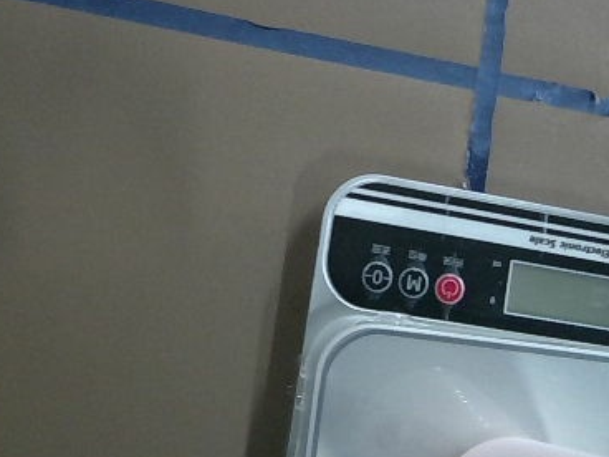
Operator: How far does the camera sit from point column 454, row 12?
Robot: It's 32.2 cm away.
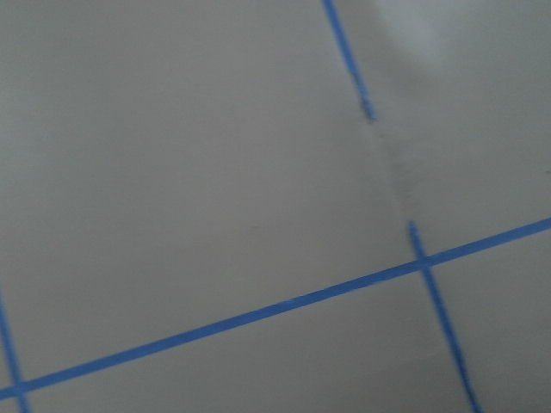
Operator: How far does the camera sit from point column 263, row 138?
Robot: It's 40.7 cm away.
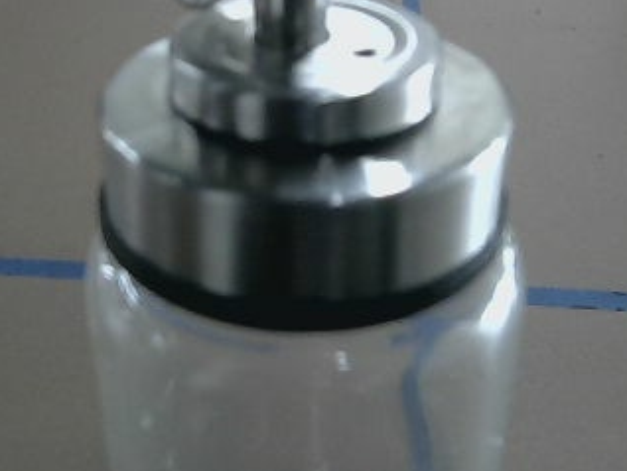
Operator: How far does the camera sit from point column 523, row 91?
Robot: It's 46.7 cm away.
